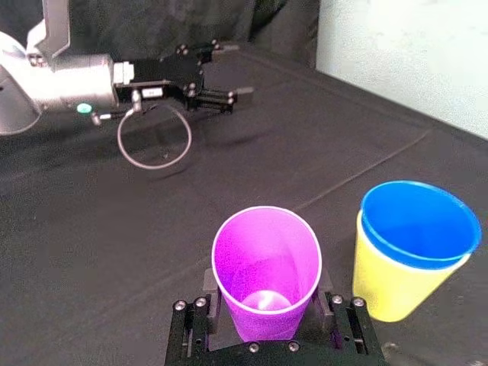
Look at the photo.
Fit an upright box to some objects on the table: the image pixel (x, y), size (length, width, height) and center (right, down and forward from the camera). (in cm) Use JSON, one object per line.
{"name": "yellow cup", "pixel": [393, 280], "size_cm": [6.4, 6.3, 9.5], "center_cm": [10.7, 5.5, 20.7]}

